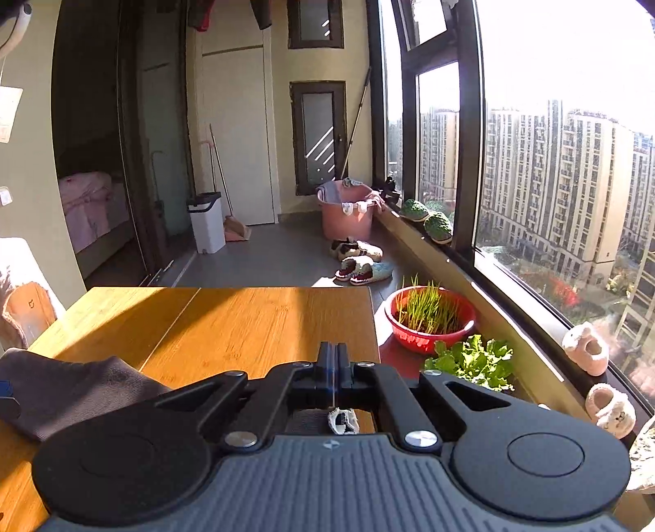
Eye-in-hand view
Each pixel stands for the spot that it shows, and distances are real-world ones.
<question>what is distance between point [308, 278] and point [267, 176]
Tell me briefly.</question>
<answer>Close to 1.2 meters.</answer>
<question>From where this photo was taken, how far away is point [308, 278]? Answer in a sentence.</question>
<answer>I'd say 1.7 meters.</answer>
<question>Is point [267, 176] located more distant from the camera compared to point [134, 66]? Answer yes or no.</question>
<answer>Yes.</answer>
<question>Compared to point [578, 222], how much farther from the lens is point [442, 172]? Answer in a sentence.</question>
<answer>That's about 0.8 meters.</answer>
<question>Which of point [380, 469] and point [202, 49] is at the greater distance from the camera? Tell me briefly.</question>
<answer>Point [202, 49].</answer>
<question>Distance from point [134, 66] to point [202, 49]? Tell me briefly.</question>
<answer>~1.0 meters</answer>
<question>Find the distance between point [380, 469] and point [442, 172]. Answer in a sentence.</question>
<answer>It's about 1.7 meters.</answer>
